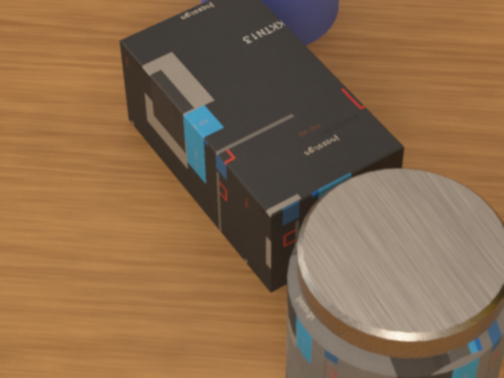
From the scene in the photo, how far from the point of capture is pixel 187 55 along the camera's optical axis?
66.7 centimetres

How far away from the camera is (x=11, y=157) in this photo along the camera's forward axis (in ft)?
2.310

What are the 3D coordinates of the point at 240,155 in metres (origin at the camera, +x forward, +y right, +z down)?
(0.626, -0.005, -0.015)

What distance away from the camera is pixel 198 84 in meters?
0.655

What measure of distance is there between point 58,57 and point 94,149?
0.069 meters

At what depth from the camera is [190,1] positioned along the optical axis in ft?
2.546

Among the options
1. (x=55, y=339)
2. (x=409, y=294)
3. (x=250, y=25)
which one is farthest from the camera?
(x=250, y=25)

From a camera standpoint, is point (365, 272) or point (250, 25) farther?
point (250, 25)

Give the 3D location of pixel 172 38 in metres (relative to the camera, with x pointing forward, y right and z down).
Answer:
(0.675, -0.038, -0.073)

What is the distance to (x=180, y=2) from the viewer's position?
0.775 metres

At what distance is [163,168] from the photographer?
2.291 ft

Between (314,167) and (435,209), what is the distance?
10.9 cm

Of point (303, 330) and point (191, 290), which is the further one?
point (191, 290)

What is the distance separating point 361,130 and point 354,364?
0.528ft

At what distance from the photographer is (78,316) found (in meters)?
0.642

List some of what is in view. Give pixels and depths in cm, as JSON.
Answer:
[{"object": "box", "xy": [249, 124], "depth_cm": 63.8}]

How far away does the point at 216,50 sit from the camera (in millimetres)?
669

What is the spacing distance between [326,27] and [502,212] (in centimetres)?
14.9
